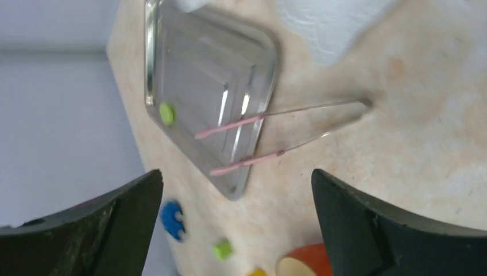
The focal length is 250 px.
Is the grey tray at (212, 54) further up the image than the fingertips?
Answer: Yes.
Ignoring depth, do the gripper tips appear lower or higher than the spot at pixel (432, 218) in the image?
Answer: Higher.
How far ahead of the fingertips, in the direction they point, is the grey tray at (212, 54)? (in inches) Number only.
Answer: 9.8
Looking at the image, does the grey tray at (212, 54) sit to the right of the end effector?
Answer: No.
